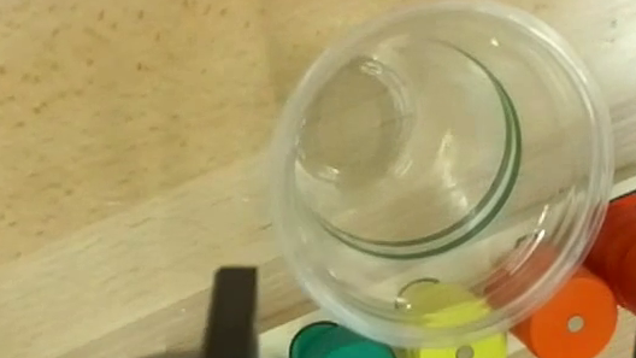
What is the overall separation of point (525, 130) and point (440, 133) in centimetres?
3.5

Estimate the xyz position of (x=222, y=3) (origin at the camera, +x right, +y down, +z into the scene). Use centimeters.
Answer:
(-3.4, -6.2, 32.5)

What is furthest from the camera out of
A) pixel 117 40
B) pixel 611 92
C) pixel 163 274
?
pixel 611 92

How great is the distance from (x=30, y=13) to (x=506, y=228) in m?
0.197

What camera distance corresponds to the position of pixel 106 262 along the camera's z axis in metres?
0.336

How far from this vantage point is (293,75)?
336 millimetres

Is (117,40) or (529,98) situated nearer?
(117,40)

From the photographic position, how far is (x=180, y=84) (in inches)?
12.92

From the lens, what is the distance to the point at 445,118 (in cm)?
35.0

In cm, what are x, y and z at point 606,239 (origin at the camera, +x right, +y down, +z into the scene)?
(11.3, 2.4, 34.7)

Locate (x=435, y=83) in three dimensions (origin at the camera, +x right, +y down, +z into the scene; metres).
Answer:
(0.045, -0.036, 0.347)

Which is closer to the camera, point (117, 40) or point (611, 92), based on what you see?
point (117, 40)

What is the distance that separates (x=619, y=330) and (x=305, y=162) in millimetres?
162

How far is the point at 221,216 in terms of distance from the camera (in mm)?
341

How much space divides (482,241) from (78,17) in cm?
17.5

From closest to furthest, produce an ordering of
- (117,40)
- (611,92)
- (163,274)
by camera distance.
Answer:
1. (117,40)
2. (163,274)
3. (611,92)

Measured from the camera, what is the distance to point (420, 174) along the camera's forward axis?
1.155 ft

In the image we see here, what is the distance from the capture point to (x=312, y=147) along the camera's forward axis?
340 millimetres

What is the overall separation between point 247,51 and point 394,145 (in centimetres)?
6.7

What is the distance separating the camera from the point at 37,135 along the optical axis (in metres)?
0.322

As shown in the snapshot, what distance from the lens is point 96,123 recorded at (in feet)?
1.066

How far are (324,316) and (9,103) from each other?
141 millimetres
